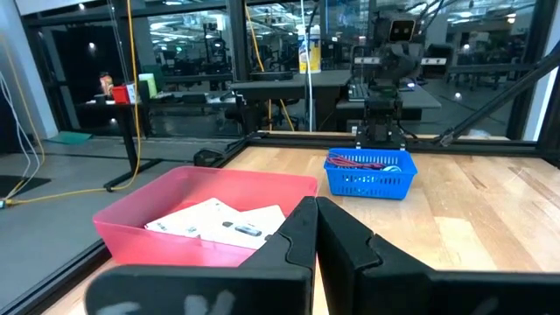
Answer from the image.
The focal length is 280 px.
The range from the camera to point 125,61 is 3.37 meters.
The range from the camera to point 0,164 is 3.20 meters.
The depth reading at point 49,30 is 3.57 meters.
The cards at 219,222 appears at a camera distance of 0.39 meters.
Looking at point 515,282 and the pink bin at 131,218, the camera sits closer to point 515,282.
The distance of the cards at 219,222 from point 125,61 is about 3.70 meters.
